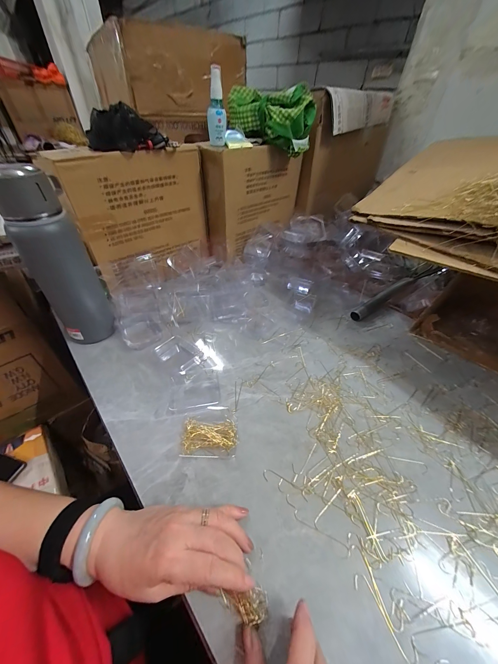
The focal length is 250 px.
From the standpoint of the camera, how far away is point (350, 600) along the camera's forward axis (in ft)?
0.766

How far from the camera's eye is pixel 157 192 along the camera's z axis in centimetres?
51.6

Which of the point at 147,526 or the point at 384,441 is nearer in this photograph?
the point at 147,526

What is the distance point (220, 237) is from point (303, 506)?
571 mm

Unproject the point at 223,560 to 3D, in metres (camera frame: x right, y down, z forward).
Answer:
(-0.023, 0.201, 0.216)

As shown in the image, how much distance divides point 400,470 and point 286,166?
0.701 metres

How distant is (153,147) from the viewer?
46.4 cm

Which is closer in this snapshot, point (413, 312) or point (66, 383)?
point (413, 312)

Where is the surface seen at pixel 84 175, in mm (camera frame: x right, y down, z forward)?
(-282, -267, 420)

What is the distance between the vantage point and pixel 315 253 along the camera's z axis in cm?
67.8

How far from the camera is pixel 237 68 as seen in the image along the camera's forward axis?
2.200 feet

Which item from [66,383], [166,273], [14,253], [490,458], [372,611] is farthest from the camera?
[66,383]

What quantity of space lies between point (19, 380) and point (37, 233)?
446 mm

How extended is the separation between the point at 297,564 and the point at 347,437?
15.9 centimetres

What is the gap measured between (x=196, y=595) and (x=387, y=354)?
446 millimetres

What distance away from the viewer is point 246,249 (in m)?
0.630

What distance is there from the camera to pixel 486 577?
0.249 meters

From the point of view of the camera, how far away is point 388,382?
42.5 centimetres

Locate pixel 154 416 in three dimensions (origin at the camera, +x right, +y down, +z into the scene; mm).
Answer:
(-140, 124, 363)

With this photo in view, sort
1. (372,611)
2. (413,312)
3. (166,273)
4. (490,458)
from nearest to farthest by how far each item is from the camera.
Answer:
(372,611) < (490,458) < (413,312) < (166,273)

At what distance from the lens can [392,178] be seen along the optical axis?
0.514 meters

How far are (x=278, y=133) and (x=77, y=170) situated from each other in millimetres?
423

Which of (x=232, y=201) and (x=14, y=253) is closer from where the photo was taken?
(x=14, y=253)
